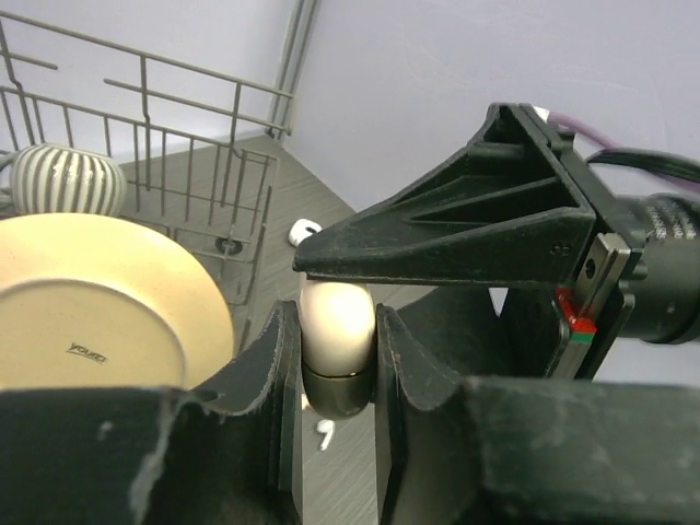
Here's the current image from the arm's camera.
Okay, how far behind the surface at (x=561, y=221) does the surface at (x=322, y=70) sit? It's 64.8 cm deeper.
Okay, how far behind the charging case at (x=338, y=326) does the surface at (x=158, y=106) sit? It's 54.1 cm deeper.
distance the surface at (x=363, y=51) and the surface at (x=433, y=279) Around 66.7 cm.
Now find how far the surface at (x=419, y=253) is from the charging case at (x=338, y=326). About 3.0 cm, straight-line.
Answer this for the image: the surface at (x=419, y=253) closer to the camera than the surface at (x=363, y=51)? Yes.
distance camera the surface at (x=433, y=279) 12.0 cm, roughly.
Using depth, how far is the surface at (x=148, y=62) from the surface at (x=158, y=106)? The distance is about 7.1 cm.
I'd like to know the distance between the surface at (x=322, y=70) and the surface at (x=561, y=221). About 73.6 cm.
